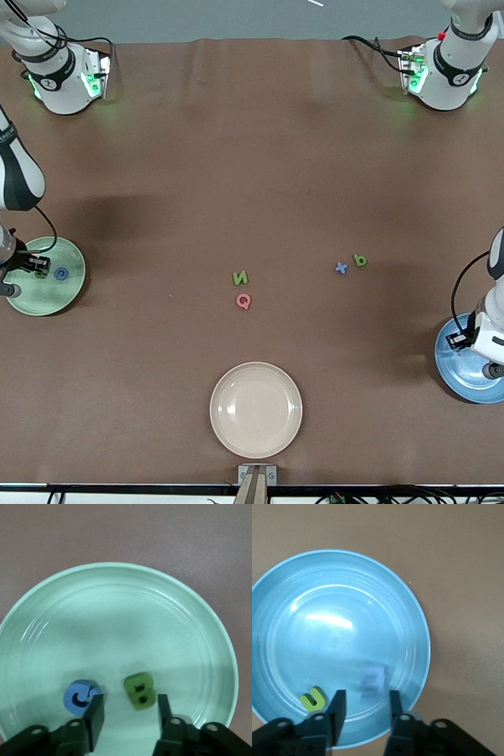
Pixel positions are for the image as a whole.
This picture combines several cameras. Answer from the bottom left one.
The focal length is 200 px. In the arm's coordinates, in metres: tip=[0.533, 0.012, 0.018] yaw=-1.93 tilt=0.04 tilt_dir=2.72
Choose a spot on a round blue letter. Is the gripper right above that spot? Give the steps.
Round blue letter: at (81, 696)
Spot straight below the gripper: (130, 697)
Gap right in the image: about -0.044 m
Gap up in the image: about 0.000 m
Image right, in the arm's axes = (cos(yaw), sin(yaw)) = (cos(-1.93), sin(-1.93)) = (-0.352, -0.936)
Image up, in the arm's axes = (-sin(yaw), cos(yaw)) = (0.936, -0.352)
Move = gap right * image right + gap up * image up = -0.044 * (-0.352, -0.936) + 0.000 * (0.936, -0.352) = (0.015, 0.041) m
New position = tip + move = (0.533, 0.012) + (0.015, 0.041) = (0.548, 0.053) m
Distance to move = sqrt(0.015^2 + 0.041^2) = 0.044 m
Lined up (within 0.02 m)? 0.044 >= 0.02, so no
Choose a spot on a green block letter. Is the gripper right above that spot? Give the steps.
Green block letter: at (140, 691)
Spot straight below the gripper: (130, 697)
Gap right in the image: about 0.009 m
Gap up in the image: about 0.005 m
Image right, in the arm's axes = (cos(yaw), sin(yaw)) = (cos(-1.93), sin(-1.93)) = (-0.352, -0.936)
Image up, in the arm's axes = (-sin(yaw), cos(yaw)) = (0.936, -0.352)
Move = gap right * image right + gap up * image up = 0.009 * (-0.352, -0.936) + 0.005 * (0.936, -0.352) = (0.002, -0.010) m
New position = tip + move = (0.533, 0.012) + (0.002, -0.010) = (0.535, 0.002) m
Distance to move = sqrt(0.002^2 + (-0.010)^2) = 0.010 m
Lined up (within 0.02 m)? 0.010 < 0.02, so yes
